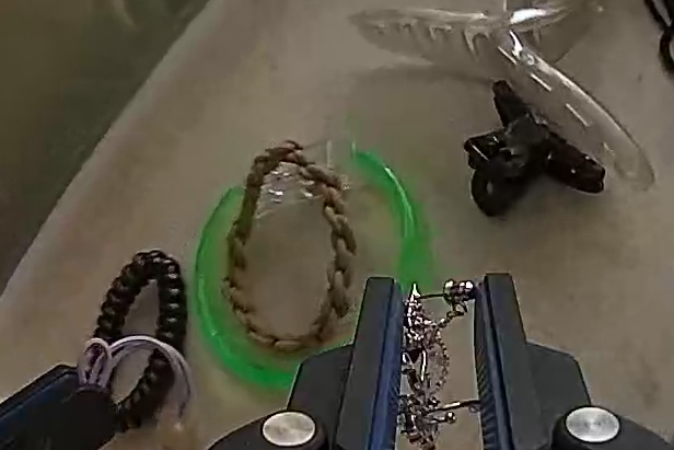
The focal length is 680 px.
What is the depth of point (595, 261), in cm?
17.3
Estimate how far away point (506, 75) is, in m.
0.19
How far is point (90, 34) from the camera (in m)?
0.49
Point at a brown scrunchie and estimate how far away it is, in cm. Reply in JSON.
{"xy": [326, 185], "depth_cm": 19.1}
